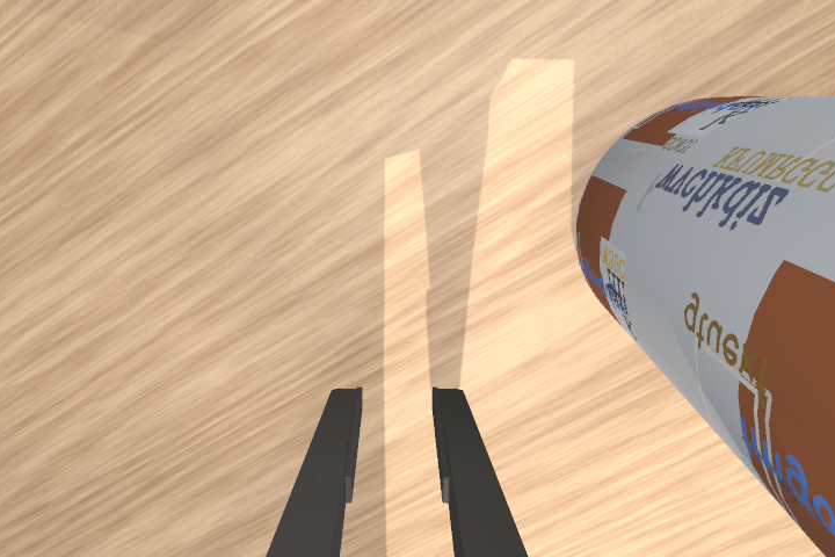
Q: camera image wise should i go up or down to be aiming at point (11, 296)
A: up
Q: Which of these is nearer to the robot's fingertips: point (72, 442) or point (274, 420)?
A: point (274, 420)
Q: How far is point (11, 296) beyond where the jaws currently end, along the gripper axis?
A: 0.3 in
